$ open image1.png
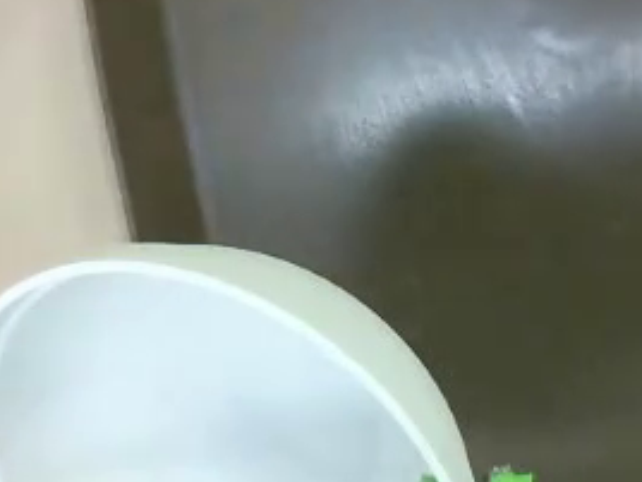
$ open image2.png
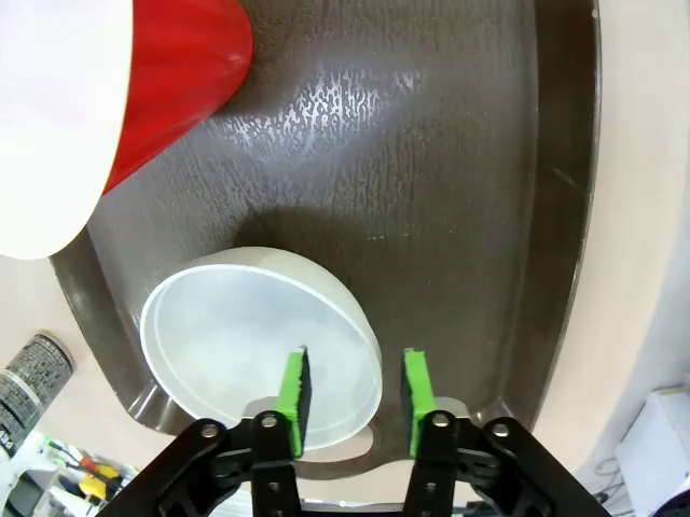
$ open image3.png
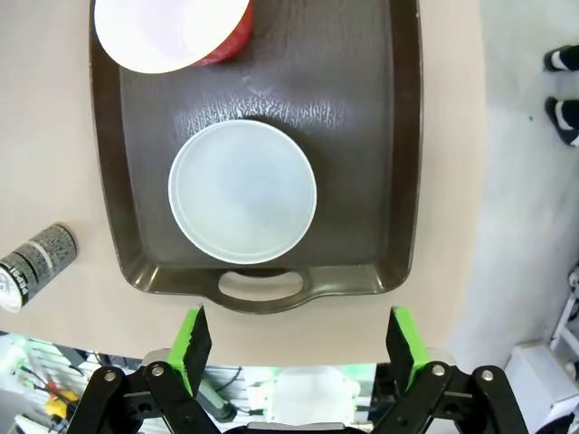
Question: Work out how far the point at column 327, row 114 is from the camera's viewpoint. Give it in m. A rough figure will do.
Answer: 0.27

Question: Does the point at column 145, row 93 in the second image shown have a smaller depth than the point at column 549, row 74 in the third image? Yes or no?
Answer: yes

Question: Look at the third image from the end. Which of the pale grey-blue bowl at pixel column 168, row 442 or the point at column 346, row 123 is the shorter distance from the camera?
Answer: pale grey-blue bowl at pixel column 168, row 442

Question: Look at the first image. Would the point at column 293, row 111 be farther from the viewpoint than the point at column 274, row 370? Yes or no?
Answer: yes

